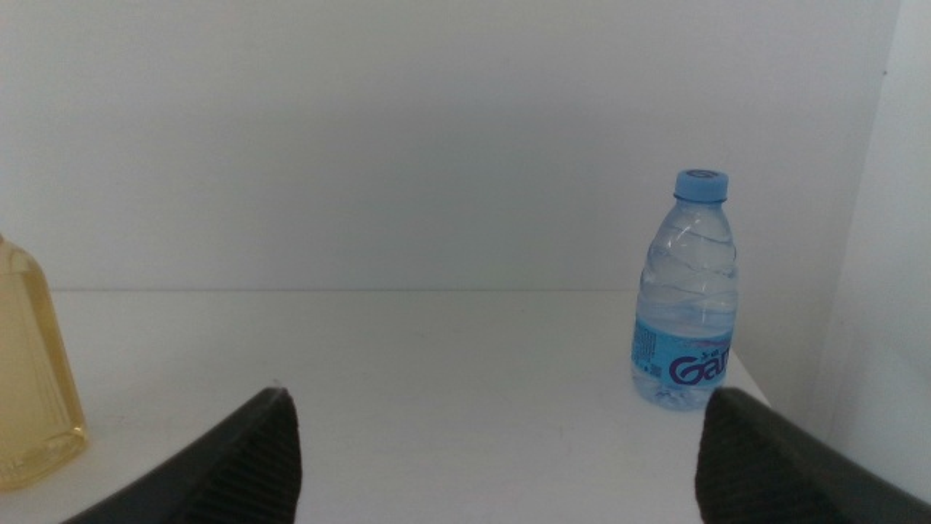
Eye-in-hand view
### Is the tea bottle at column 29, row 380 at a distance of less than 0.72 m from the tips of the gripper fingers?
yes

